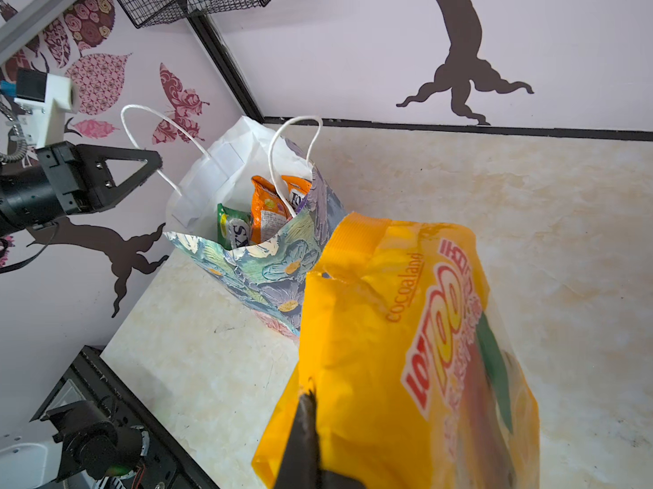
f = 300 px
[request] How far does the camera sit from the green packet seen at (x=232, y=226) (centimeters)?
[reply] 41
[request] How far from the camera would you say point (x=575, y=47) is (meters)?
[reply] 0.47
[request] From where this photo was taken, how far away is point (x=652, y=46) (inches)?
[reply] 17
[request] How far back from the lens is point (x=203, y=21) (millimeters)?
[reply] 722
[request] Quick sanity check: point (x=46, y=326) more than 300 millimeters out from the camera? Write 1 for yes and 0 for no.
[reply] 1
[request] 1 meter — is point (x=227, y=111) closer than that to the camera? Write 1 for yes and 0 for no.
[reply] 1
